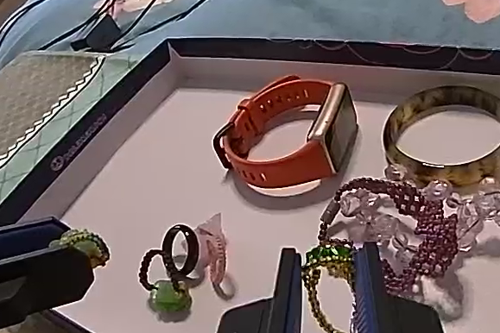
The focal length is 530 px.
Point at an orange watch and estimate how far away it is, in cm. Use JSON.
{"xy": [332, 134], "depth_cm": 23.5}
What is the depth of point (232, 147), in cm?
25.9
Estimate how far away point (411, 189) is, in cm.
20.5
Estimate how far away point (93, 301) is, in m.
0.216
